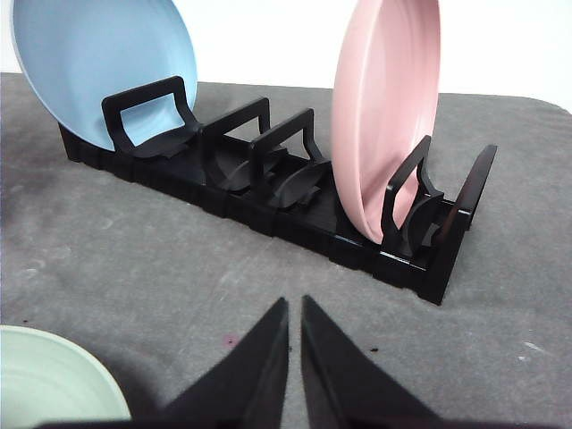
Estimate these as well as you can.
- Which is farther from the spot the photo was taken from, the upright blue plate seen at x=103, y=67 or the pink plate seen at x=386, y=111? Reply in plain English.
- That's the upright blue plate.
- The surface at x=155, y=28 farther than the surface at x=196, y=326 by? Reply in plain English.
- It's 7.7 in deeper.
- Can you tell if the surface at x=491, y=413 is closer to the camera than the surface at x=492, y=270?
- yes
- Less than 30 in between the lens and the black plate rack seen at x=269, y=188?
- yes
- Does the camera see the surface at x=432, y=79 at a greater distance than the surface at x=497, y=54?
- no
